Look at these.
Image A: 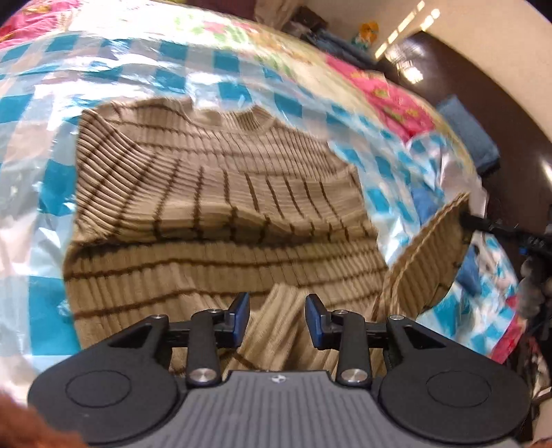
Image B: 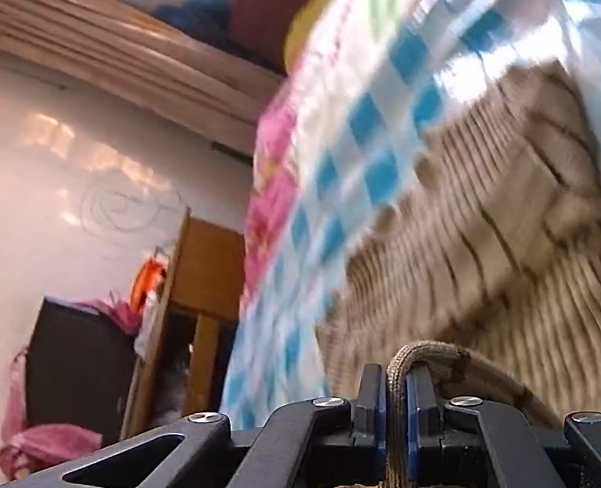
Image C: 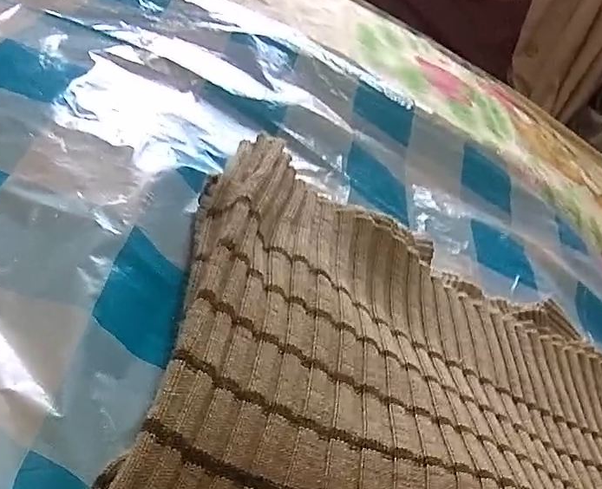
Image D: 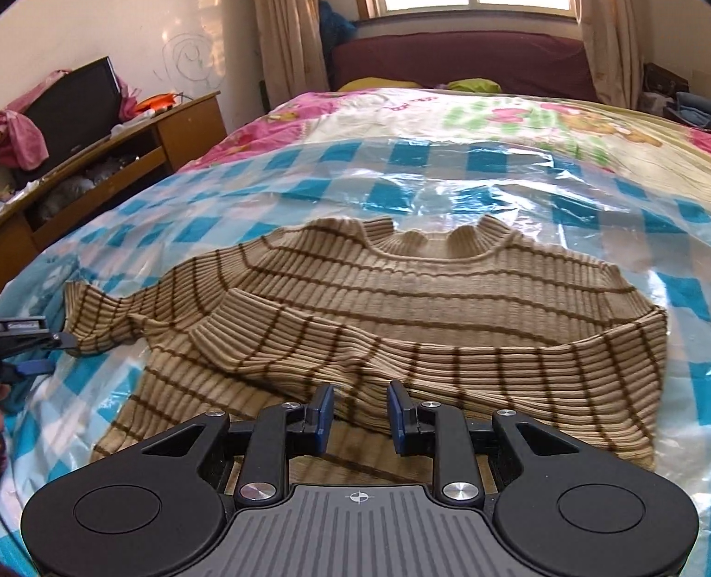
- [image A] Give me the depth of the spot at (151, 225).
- 16.9 cm
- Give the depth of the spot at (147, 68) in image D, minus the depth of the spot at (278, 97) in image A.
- 89.8 cm
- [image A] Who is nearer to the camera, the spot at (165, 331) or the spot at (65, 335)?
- the spot at (165, 331)
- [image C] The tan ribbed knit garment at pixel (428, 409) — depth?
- 24.5 cm
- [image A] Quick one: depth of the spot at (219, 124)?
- 29.8 cm
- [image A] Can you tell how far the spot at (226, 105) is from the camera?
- 34.2 cm
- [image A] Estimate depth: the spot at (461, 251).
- 20.2 cm
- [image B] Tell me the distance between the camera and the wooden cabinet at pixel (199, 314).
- 172.0 cm
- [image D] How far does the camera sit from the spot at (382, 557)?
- 3.9 cm
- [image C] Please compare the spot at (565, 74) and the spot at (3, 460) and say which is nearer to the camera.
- the spot at (3, 460)
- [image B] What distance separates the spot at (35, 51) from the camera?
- 251.6 cm
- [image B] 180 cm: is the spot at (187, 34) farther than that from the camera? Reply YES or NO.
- YES
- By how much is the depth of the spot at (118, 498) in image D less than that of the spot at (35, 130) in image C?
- 22.9 cm
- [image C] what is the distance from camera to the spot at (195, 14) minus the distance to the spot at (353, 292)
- 20.5 cm
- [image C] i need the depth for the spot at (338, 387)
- 22.4 cm
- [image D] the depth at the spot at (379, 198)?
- 40.6 cm
